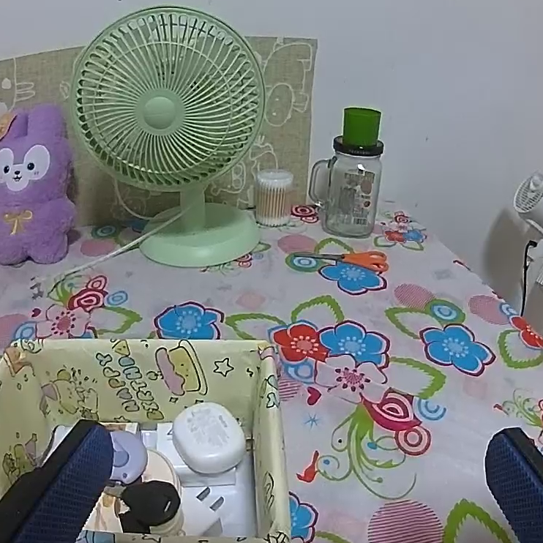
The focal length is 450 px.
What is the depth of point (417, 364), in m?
0.440
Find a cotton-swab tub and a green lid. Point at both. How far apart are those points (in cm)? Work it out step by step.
Cotton-swab tub: at (275, 197), depth: about 66.9 cm
Green lid: at (362, 127), depth: about 58.6 cm
Difference across the image: about 14.8 cm
Depth difference = 66.9 - 58.6 = 8.3 cm
Distance = sqrt(difference across the image^2 + depth difference^2) = sqrt(14.8^2 + 8.3^2) = 17.0 cm
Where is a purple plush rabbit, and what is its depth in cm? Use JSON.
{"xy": [32, 186], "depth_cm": 52.0}
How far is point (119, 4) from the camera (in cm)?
50.7
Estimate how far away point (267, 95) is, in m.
0.654
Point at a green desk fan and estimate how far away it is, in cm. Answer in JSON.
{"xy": [175, 135], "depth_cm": 44.0}
